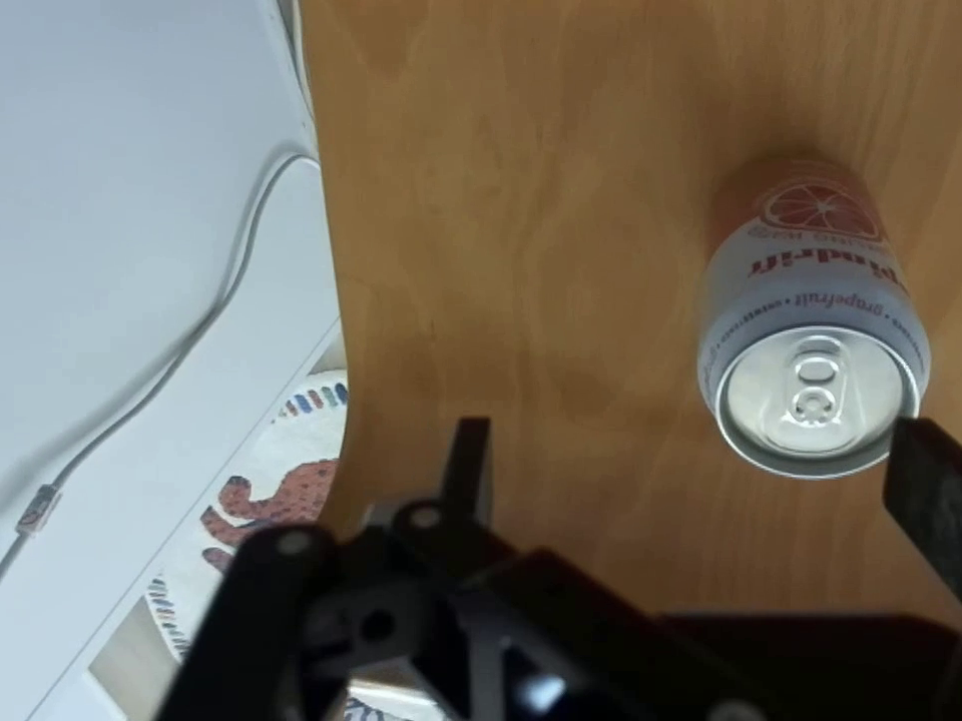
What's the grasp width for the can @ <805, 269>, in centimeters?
Looks like 6.5 centimeters.
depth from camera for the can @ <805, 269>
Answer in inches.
I'd estimate 8.6 inches.
